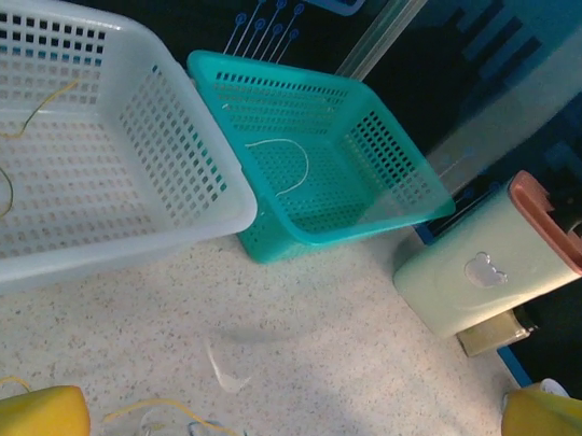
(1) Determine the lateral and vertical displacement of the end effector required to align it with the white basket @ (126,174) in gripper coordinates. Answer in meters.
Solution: Left: 0.178 meters and down: 0.050 meters
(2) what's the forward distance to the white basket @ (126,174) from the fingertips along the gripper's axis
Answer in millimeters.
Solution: 363 millimeters
